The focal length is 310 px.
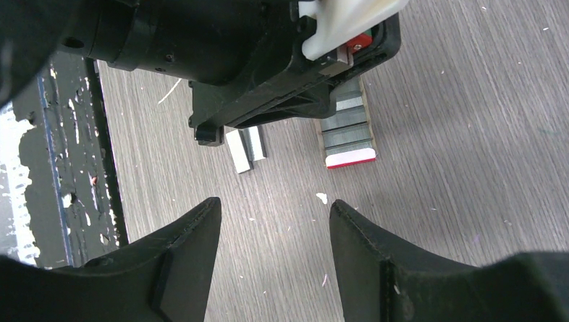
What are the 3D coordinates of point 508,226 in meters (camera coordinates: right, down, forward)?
(0.156, 0.046, 0.217)

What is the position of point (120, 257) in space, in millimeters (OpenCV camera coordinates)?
(-41, 24, 76)

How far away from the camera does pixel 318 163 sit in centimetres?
25.5

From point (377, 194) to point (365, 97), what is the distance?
76mm

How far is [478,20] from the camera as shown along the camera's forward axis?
0.234 m

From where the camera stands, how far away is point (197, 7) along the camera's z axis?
3.61 inches

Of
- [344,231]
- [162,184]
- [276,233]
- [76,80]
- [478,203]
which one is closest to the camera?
[344,231]

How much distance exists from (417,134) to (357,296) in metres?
0.173

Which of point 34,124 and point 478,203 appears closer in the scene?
point 478,203

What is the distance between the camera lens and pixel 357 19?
7.8 cm

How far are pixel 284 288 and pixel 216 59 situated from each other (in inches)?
8.04

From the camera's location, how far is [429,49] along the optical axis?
0.790 feet

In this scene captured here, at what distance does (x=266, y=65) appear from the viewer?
100mm

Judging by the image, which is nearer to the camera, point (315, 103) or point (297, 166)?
point (315, 103)

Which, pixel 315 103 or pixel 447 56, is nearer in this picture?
pixel 315 103

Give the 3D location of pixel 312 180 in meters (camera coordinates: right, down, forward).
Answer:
(0.023, 0.016, 0.255)

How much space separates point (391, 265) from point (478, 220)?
0.190 m

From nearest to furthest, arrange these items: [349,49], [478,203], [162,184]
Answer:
[349,49], [478,203], [162,184]

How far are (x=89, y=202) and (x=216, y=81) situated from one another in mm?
268

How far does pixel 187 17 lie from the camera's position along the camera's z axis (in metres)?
0.091

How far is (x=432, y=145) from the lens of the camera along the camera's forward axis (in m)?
0.234

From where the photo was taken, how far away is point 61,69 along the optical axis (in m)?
0.334

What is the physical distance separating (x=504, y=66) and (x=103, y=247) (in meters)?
0.376
